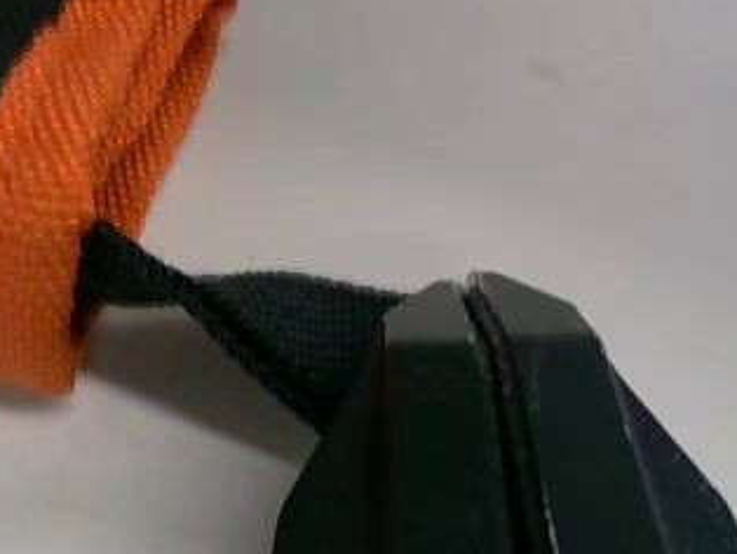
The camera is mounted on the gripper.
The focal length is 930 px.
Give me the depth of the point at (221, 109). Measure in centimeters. Approximately 12.1 centimeters.
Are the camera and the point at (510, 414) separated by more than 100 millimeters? No
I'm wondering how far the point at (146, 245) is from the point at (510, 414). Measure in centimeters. 5.6 centimeters or so.
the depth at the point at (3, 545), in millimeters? Maybe 91 millimeters.
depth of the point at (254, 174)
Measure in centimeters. The point at (254, 174) sits about 11.6 centimeters away.
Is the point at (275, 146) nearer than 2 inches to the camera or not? No
